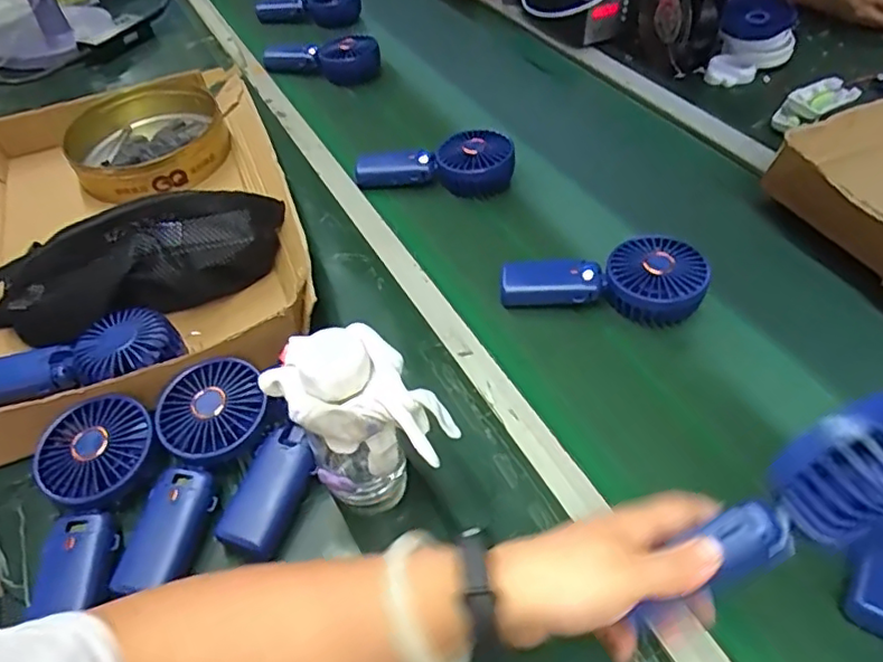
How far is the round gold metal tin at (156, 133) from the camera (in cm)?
78.6
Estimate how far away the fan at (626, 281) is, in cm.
59.3
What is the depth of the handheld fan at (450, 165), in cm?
73.2
